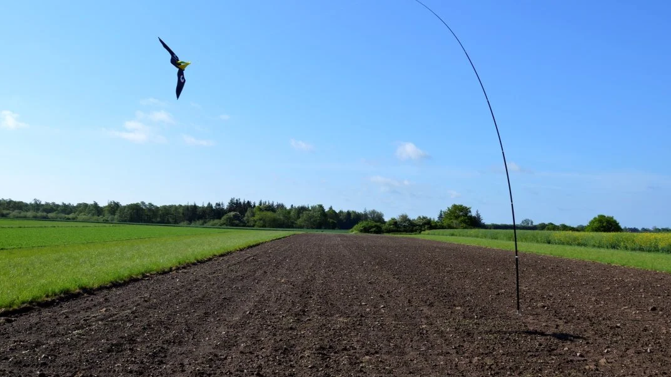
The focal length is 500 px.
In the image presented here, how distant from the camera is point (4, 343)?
8151 mm

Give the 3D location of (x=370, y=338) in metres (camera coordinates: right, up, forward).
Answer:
(0.60, -2.60, 8.66)

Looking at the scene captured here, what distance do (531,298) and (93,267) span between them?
1637 cm

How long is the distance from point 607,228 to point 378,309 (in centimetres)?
7316

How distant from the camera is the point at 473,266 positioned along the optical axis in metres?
24.1

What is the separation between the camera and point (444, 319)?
407 inches

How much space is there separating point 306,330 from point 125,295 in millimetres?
6726

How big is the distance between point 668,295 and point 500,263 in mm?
11682

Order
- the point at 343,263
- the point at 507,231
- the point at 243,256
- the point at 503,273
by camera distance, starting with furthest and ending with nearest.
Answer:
the point at 507,231 → the point at 243,256 → the point at 343,263 → the point at 503,273

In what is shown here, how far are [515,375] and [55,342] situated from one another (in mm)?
7123

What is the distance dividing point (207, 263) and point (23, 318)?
14104mm

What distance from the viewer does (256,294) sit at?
14083 mm

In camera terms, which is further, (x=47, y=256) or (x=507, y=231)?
(x=507, y=231)

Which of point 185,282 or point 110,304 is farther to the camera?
point 185,282

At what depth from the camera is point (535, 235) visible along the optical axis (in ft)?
198

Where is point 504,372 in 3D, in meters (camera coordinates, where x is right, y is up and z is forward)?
(2.26, -2.47, 6.69)

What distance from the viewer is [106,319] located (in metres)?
10.1

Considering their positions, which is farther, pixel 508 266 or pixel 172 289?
pixel 508 266

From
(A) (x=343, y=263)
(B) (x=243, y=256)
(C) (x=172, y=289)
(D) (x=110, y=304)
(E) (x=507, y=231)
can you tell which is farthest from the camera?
(E) (x=507, y=231)

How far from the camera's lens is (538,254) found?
114ft

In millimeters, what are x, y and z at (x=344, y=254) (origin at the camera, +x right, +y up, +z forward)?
(590, -4288, 32361)

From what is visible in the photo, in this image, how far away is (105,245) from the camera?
134 ft

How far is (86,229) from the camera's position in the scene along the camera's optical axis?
258ft
